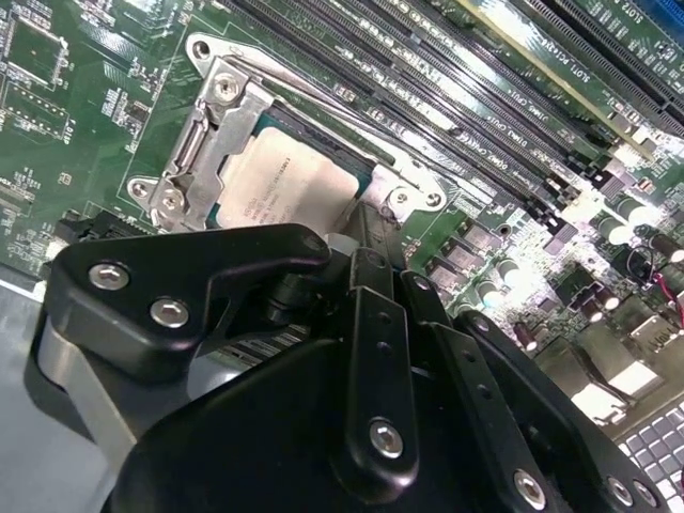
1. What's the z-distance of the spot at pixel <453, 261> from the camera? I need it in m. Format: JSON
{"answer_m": 0.166}
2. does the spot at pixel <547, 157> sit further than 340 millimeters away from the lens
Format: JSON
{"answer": false}
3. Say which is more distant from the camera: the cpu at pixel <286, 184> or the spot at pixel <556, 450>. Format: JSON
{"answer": "cpu at pixel <286, 184>"}
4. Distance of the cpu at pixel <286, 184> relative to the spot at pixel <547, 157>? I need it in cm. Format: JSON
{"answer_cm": 9.3}
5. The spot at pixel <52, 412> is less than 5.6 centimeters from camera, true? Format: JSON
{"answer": false}
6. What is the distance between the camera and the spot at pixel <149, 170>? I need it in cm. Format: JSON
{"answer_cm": 15.5}
